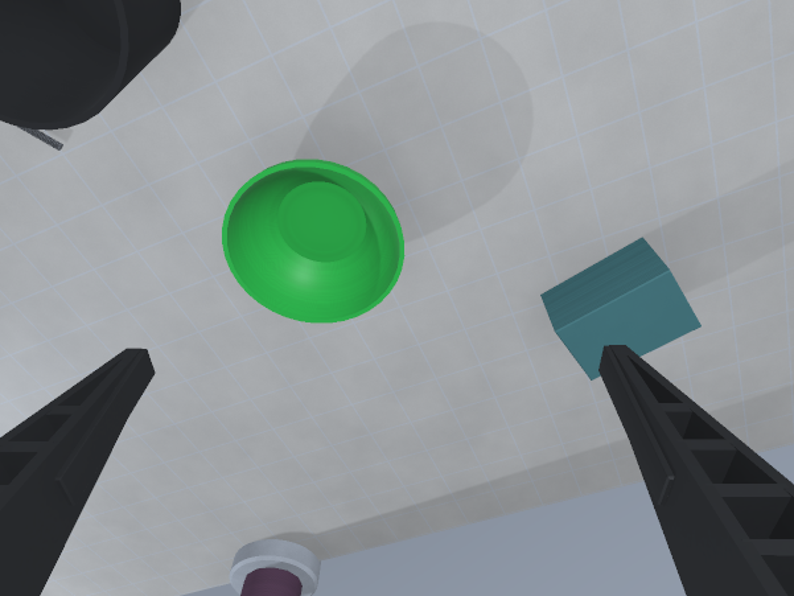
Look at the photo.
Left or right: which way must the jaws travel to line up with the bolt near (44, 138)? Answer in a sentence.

To grasp the bolt near (44, 138), the jaws have to slide left.

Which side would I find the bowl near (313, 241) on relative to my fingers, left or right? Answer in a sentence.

Horizontally, the bowl near (313, 241) is offset from the gripper to the left.

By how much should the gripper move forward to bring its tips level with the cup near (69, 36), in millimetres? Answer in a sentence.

The axial distance from the jaws to the cup near (69, 36) is 208 mm.

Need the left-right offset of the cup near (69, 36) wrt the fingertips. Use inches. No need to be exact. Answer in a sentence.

Measured left/right from the fingertips, the cup near (69, 36) sits 7 in to the left.

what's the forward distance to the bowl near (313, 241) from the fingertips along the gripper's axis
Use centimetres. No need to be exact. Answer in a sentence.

Ignoring sideways offset, the bowl near (313, 241) is ahead of the fingertips along the tool axis by 22 cm.

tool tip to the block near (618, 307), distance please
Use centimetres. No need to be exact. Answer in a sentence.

Measured from the fingertips, the block near (618, 307) is 25 cm away.

